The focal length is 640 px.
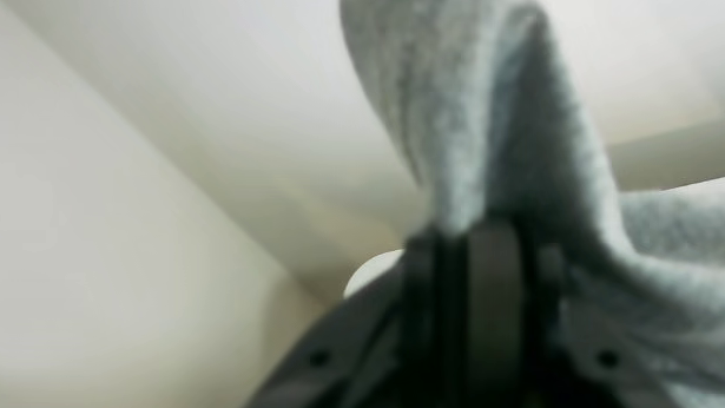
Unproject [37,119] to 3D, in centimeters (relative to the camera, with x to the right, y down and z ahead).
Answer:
(-27.9, -6.9, 63.6)

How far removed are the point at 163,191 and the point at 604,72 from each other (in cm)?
46.4

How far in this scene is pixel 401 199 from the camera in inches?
29.26

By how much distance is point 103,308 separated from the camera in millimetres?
634

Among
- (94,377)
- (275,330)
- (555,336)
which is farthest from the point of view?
(275,330)

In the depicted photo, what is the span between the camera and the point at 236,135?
0.713 meters

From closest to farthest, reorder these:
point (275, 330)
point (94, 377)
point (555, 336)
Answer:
point (555, 336), point (94, 377), point (275, 330)

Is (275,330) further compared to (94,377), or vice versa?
(275,330)

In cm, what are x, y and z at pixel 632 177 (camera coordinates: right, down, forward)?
(29.1, -3.0, 66.4)

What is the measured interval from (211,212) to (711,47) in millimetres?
545

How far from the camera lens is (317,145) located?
0.706m

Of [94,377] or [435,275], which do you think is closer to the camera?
[435,275]

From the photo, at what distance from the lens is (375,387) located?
8.6 cm

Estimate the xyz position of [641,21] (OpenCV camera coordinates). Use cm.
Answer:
(24.2, -15.8, 54.8)

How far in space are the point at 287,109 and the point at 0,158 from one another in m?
0.245

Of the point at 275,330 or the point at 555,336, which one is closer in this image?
the point at 555,336

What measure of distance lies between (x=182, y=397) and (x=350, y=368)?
645 mm

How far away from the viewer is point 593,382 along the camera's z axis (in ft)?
0.255

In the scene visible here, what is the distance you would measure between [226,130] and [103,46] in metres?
0.127

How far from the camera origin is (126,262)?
2.194ft

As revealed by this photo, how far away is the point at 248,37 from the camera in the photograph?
63.0cm

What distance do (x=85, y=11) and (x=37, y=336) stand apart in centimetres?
28.6

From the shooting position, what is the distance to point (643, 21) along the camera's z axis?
21.57 inches
